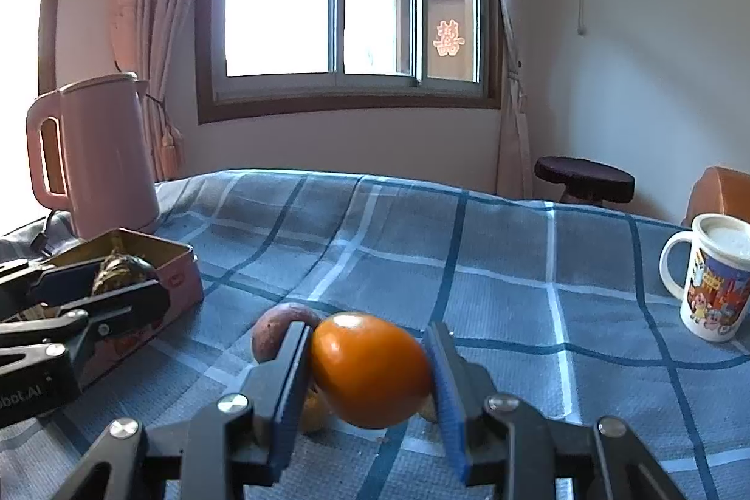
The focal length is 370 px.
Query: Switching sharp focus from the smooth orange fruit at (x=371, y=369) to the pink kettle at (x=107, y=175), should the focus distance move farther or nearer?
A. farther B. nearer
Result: A
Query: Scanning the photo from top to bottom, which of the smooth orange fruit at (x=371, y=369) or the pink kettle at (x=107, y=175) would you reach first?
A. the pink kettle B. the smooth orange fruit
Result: A
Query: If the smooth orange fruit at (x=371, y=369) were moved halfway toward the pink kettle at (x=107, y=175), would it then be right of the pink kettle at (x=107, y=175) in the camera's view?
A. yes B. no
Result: A
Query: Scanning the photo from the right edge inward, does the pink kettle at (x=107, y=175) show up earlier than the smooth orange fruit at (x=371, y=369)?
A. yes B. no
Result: B
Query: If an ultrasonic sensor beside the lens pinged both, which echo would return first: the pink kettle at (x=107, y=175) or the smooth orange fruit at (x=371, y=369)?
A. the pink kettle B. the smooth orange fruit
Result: B
